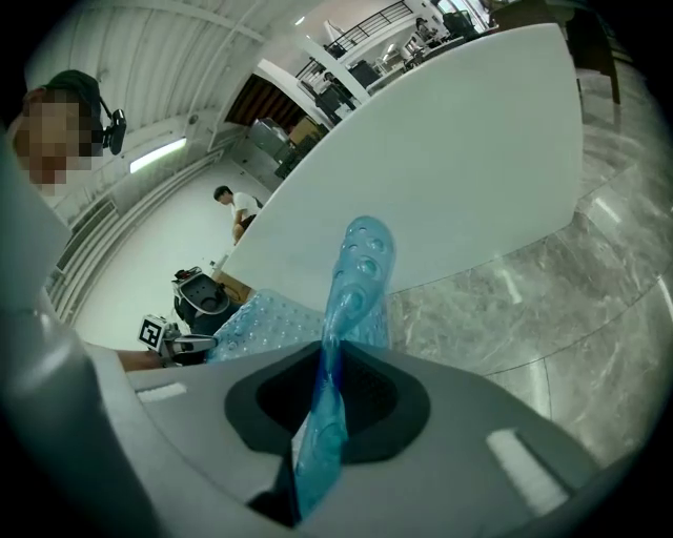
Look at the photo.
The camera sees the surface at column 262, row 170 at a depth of 423.6 cm.
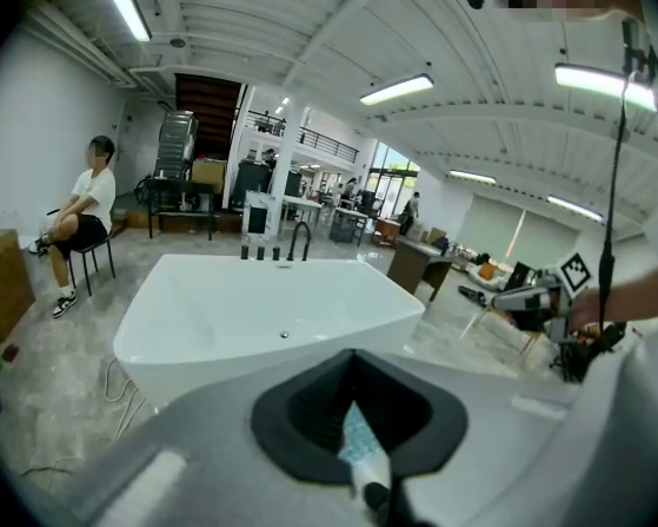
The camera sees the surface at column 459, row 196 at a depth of 456.3 cm.
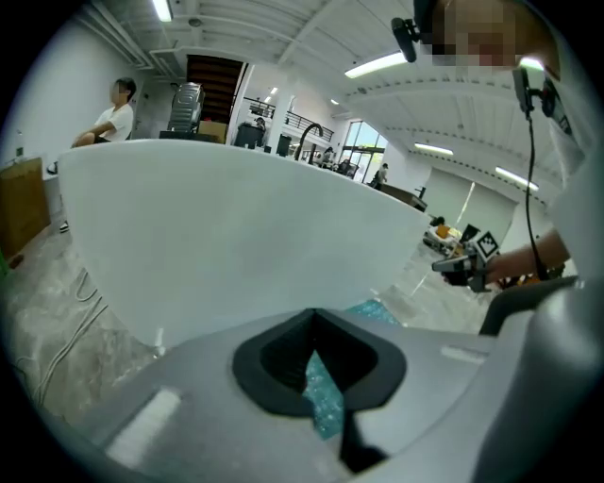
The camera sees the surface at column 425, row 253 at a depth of 206.4 cm.
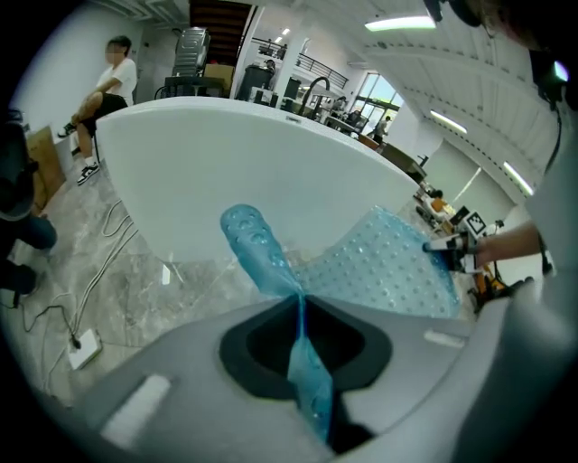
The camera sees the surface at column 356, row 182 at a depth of 46.1 cm.
